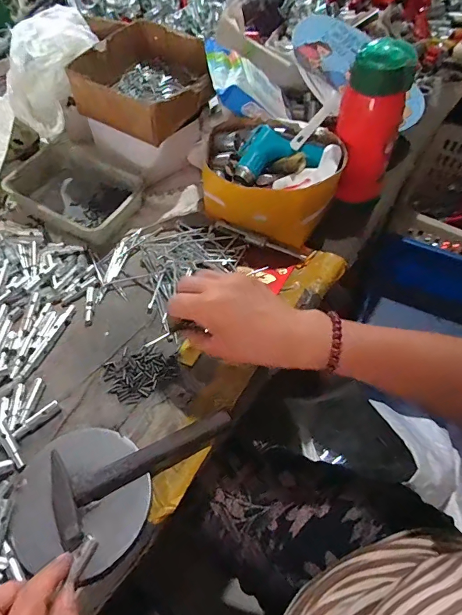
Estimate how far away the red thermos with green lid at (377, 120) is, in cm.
53.6
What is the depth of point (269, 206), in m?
0.51
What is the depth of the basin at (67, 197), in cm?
60.0
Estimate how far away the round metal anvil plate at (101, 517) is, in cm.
37.7
